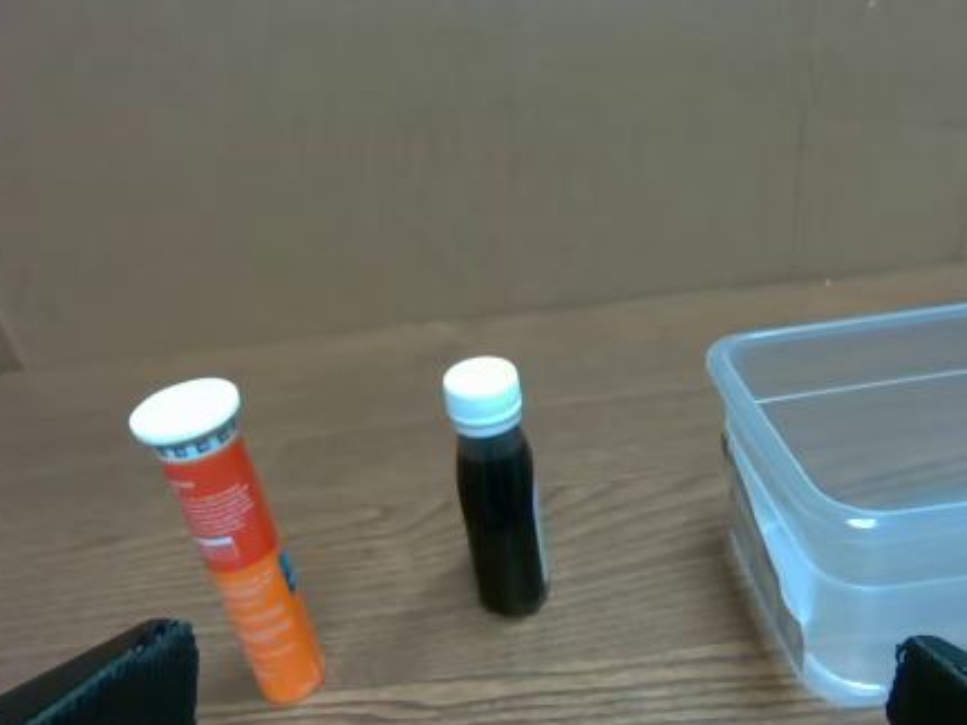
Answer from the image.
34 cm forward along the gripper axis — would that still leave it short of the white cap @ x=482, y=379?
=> No.
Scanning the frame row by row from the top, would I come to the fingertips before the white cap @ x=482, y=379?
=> No.
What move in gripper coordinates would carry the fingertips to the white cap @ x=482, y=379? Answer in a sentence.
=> The hand-frame displacement from the fingertips to the white cap @ x=482, y=379 is 0.9 in to the left, 1.6 in down and 7.3 in forward.
